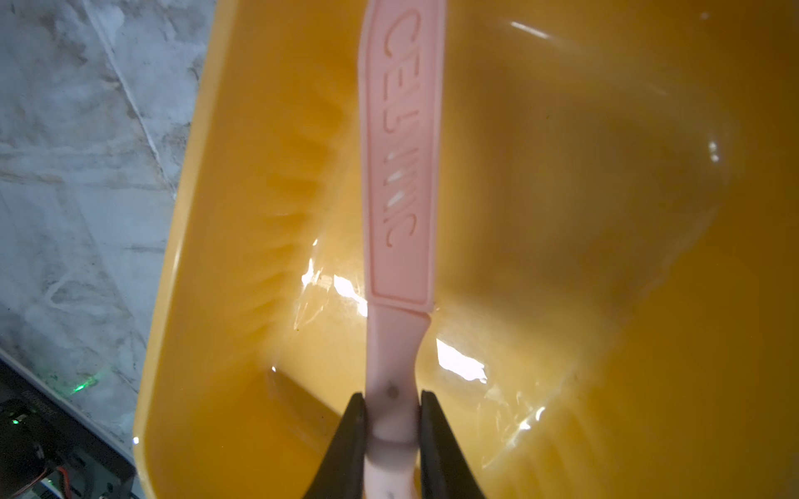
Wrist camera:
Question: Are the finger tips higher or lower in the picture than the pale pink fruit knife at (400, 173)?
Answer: Lower.

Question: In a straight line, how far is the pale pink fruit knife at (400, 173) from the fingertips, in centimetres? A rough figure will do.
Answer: 7 centimetres.

